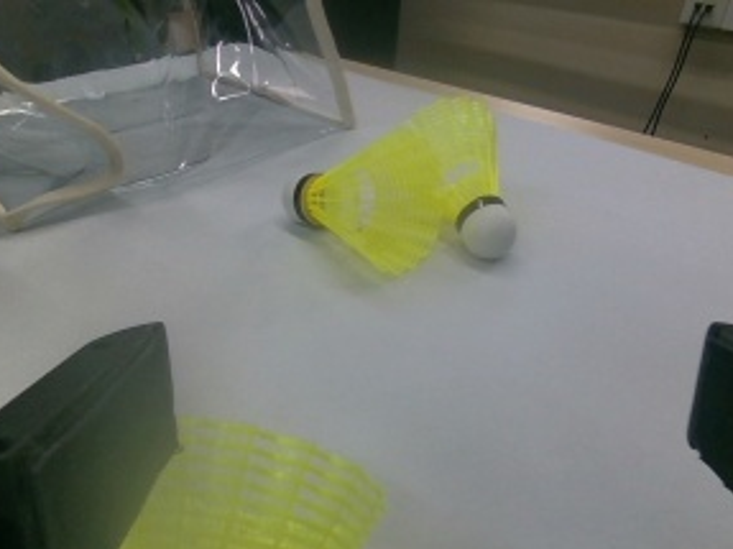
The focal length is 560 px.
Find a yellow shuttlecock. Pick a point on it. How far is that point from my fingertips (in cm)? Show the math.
Where the fingertips would meet: at (423, 338), depth ≈ 11.2 cm
Yellow shuttlecock: at (453, 121), depth ≈ 27.8 cm
Forward = object depth - fingertip depth = 27.8 - 11.2 = 16.6 cm
Right of the fingertips ≈ 2.8 cm
Down from the fingertips ≈ -9.9 cm
Distance = √(forward² + right² + down²) = √(16.6² + 2.8² + (-9.9)²) = 19.5 cm
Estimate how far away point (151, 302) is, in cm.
24.0
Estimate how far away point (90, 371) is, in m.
0.07
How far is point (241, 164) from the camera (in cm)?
35.8
